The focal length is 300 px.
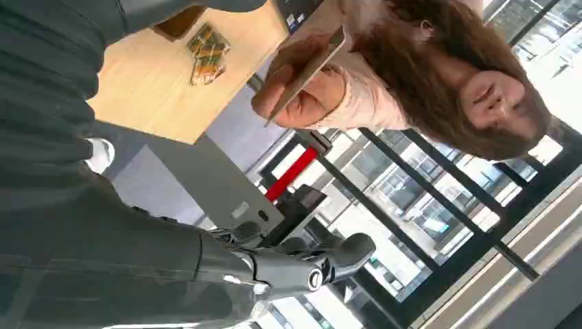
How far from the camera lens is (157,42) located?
0.425 meters

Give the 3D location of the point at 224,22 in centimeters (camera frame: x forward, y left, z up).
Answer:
(48.9, 11.2, 24.0)

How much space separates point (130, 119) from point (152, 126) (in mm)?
58

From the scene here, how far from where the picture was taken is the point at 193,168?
1131mm

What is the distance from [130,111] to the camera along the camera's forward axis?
1.572 feet

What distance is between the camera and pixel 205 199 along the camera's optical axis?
109.0 cm

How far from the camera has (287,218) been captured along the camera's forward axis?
101.0cm

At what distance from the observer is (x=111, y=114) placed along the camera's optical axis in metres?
0.455

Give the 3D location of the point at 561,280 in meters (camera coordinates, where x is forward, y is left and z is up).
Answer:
(2.473, -2.269, -0.959)

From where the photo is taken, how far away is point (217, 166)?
112.5 cm

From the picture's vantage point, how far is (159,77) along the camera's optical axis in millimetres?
476

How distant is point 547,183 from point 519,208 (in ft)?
1.109

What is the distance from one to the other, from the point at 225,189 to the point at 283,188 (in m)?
0.234

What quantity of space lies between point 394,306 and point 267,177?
2.030 meters
